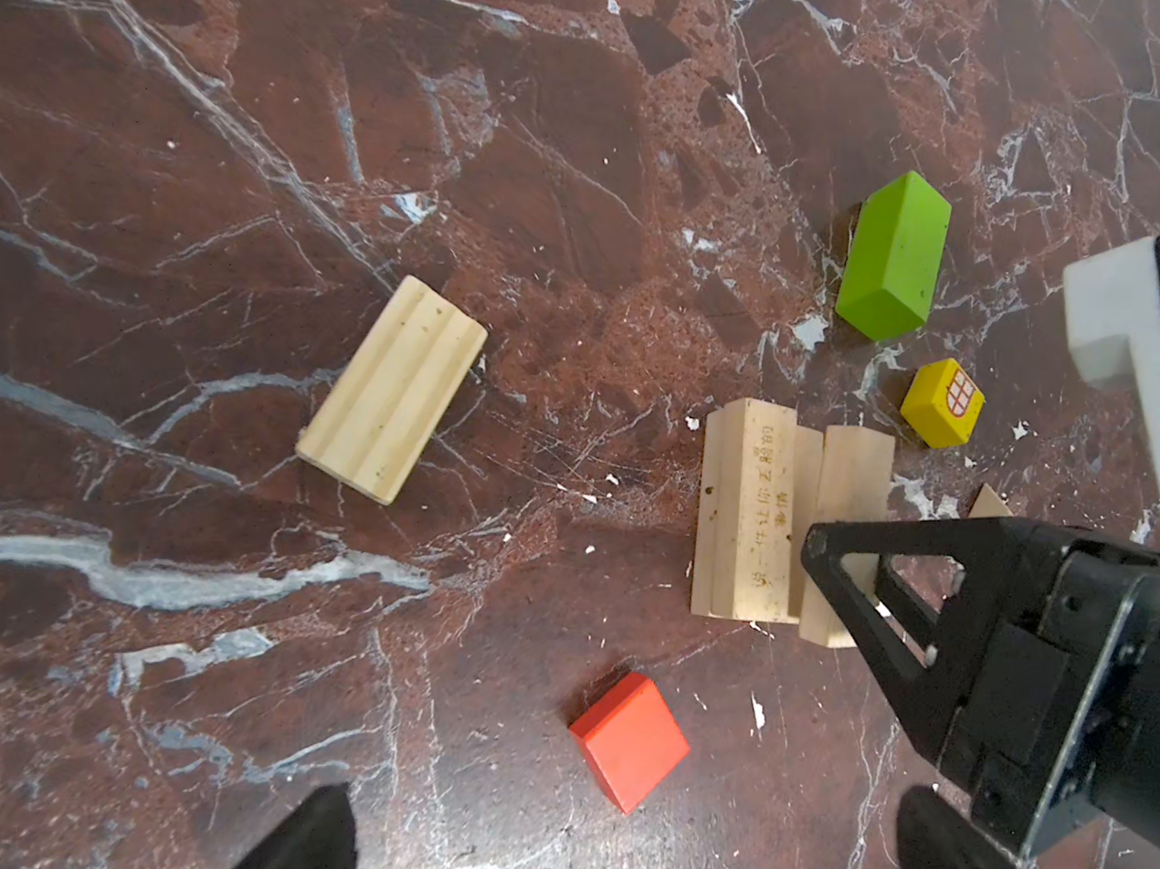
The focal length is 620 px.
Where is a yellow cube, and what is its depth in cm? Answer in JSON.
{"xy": [943, 403], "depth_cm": 29.2}
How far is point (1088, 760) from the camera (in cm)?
14.4
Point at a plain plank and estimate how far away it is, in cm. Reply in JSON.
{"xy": [858, 448], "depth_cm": 23.8}
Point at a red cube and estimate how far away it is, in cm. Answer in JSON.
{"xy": [627, 734], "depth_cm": 20.8}
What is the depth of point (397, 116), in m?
0.21
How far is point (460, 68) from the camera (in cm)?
21.7
